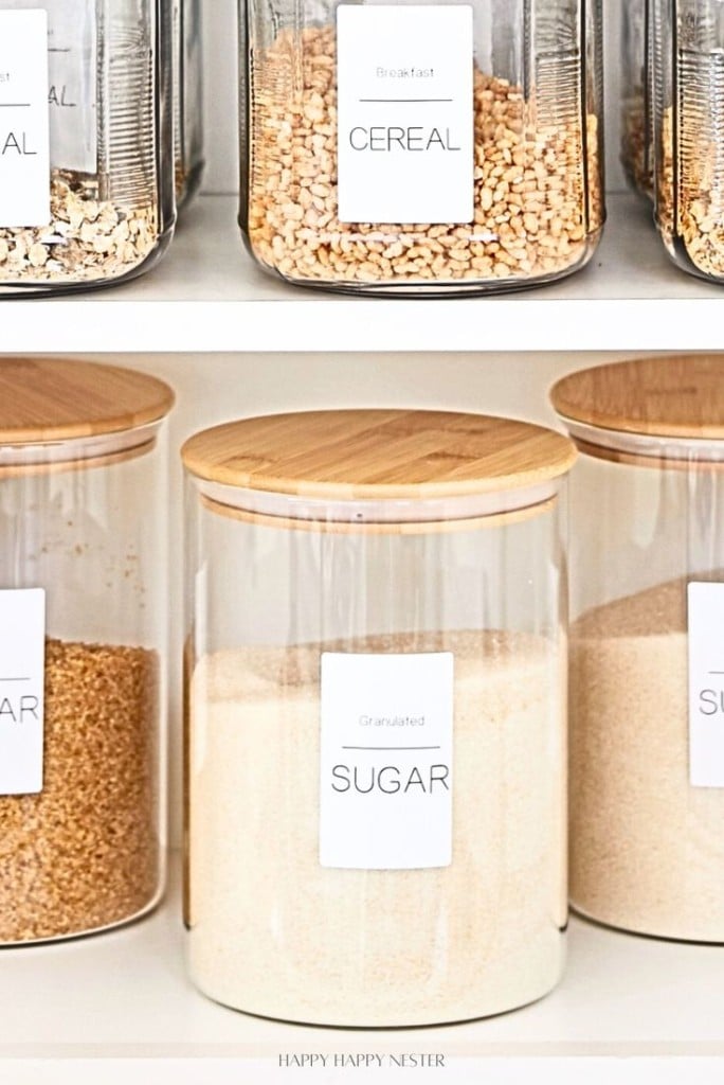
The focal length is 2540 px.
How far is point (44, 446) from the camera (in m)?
0.956
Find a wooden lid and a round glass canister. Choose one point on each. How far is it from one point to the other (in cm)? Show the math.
Wooden lid: pixel (379, 452), depth ~ 92.2 cm
Round glass canister: pixel (377, 714), depth ~ 88.4 cm
Gap in the image plane ~ 9.2 cm
Depth gap = 92.2 - 88.4 = 3.8 cm
Distance = sqrt(gap in the image plane**2 + depth gap**2) = sqrt(9.2**2 + 3.8**2) = 10.0 cm
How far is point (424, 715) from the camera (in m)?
0.885
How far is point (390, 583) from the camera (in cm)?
89.8
